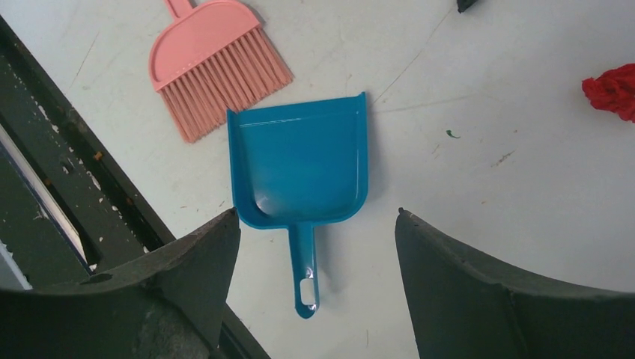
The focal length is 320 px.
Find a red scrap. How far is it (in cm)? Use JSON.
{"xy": [609, 91], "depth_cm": 25.0}
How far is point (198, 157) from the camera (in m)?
0.311
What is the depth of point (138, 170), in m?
0.319
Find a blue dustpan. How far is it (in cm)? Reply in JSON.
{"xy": [298, 143], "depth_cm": 29.4}
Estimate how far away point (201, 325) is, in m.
0.101
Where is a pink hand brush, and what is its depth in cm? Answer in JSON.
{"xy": [219, 69], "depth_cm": 30.7}
